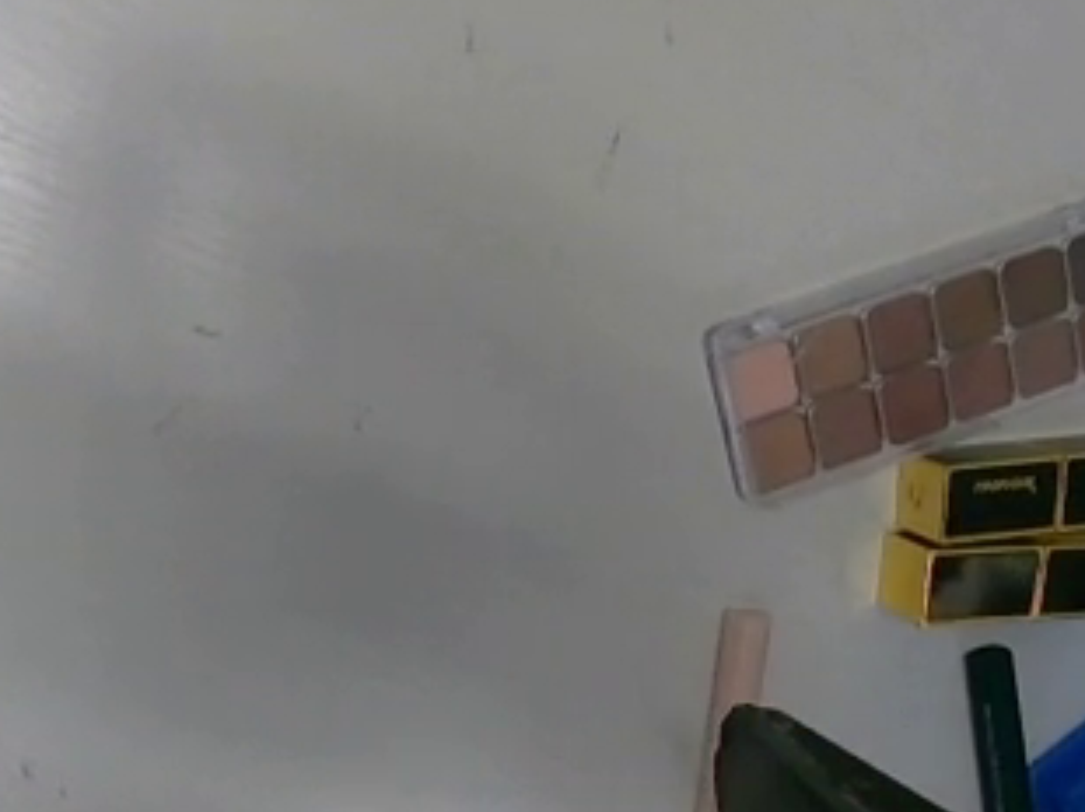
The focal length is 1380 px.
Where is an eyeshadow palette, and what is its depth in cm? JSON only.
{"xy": [890, 365], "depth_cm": 37.8}
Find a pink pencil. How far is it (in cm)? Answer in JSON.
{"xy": [740, 656], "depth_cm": 39.5}
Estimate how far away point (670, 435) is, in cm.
37.5
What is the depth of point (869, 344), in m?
0.38
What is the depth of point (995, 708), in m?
0.41
